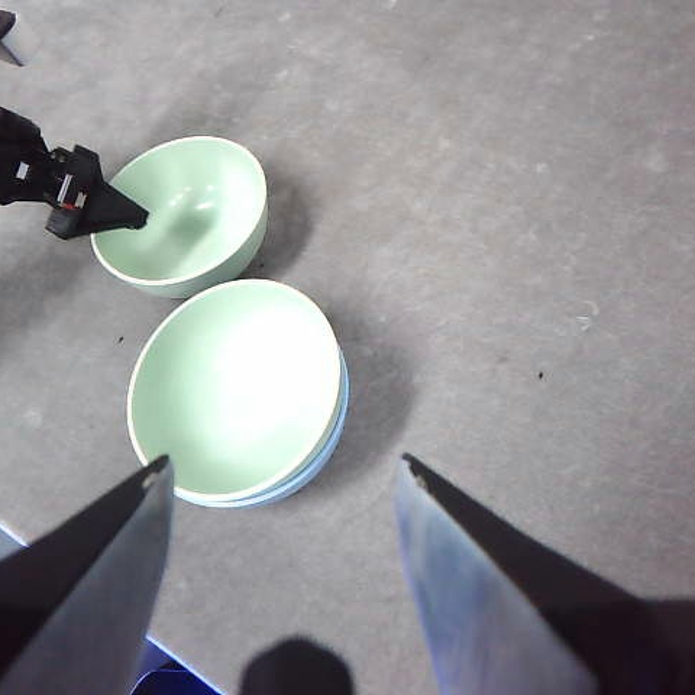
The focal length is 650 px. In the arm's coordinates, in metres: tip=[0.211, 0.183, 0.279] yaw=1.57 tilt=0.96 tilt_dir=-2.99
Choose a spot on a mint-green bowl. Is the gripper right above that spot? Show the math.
Mint-green bowl: at (199, 184)
Going straight down, the gripper lands at: (383, 657)
Offset right in the picture ≈ -0.119 m
Offset up in the picture ≈ 0.338 m
Picture right, in the arm's axes = (cos(yaw), sin(yaw)) = (cos(1.57), sin(1.57)) = (0.001, 1.000)
Picture up, in the arm's axes = (-sin(yaw), cos(yaw)) = (-1.000, 0.001)
Move = offset right * picture right + offset up * picture up = -0.119 * (0.001, 1.000) + 0.338 * (-1.000, 0.001) = (-0.338, -0.119) m
Target = tip + move = (0.211, 0.183) + (-0.338, -0.119) = (-0.127, 0.064) m
Distance to move = sqrt((-0.338)^2 + (-0.119)^2) = 0.358 m
Lined up (within 0.02 m)? 0.358 >= 0.02, so no
